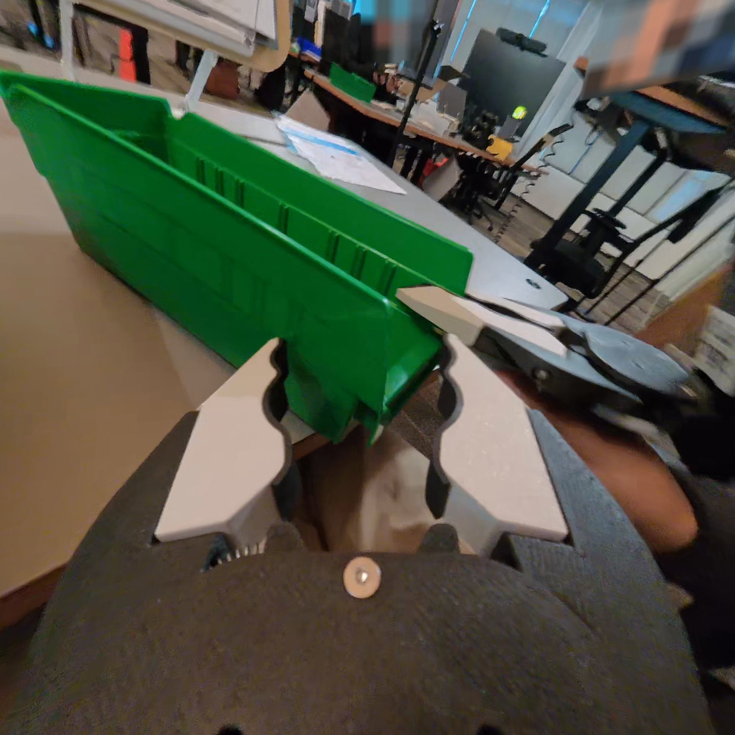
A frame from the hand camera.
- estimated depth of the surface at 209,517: 62 millimetres
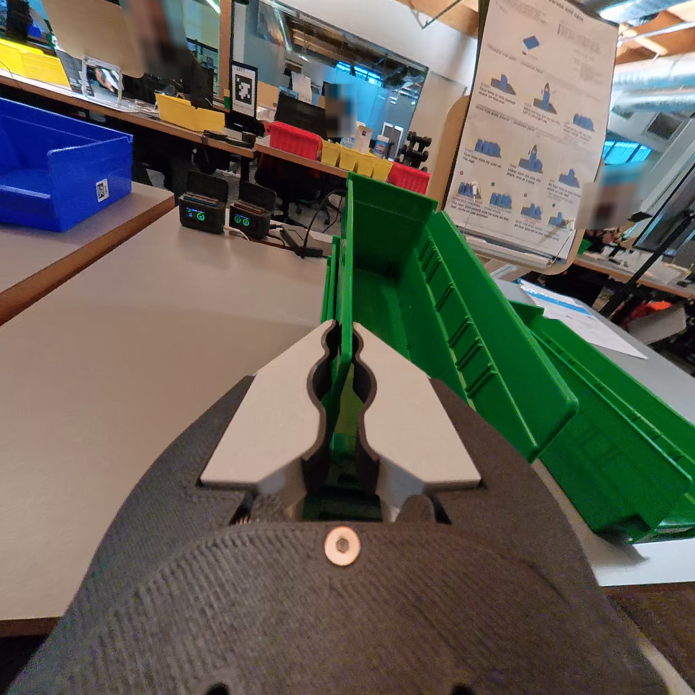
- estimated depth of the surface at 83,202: 448 millimetres
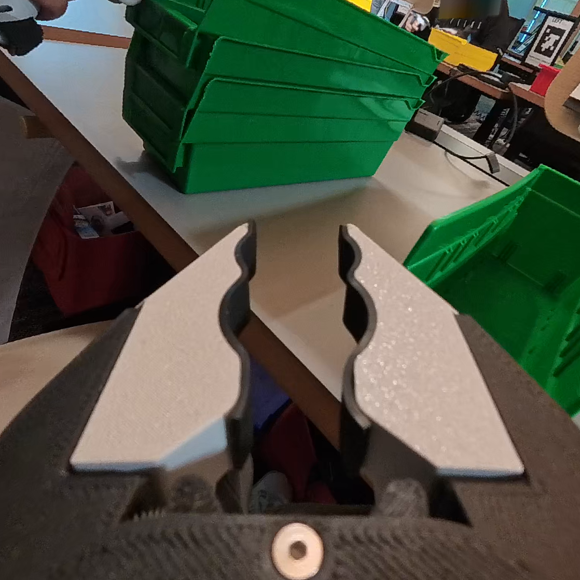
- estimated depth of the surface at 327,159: 427 millimetres
